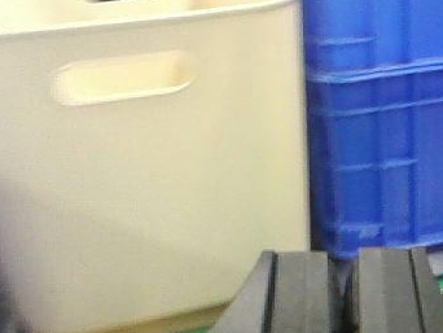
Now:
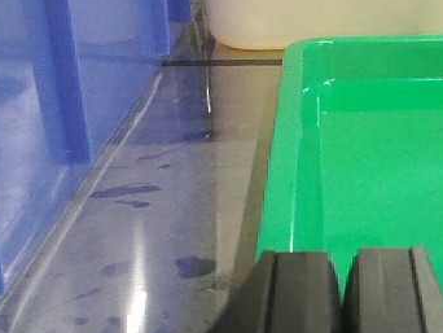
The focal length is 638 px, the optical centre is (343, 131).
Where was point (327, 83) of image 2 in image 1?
out of view
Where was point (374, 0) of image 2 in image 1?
[211, 266]
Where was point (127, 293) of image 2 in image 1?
out of view
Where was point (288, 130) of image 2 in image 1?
out of view
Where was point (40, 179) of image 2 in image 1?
out of view
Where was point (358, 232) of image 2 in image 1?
out of view
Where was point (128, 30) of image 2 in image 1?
out of view
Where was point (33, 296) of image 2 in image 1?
out of view
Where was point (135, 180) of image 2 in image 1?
out of view
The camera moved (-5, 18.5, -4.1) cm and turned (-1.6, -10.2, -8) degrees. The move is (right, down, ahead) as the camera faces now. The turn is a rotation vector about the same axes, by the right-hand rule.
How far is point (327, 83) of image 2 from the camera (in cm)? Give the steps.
Same point in image 1: out of view, so can't triangulate
Depth: about 45.6 cm
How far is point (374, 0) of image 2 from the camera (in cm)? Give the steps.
Same point in image 1: (211, 266)
Lens distortion: small
With the camera's turn undone = (211, 266) rotated by (1.6, 10.2, 8) degrees = (311, 233)
Disparity in y = 233 - 0 = 233 px
Pixels from centre = 233 - 131 = 102 px
Depth = (focal length * move down - pixels from centre * move ahead) / disparity = (638 * 18.5 - 102 * (-4.1)) / 233 = (11803 - (-418.2)) / 233 = 12221.2 / 233 = 52.5 cm
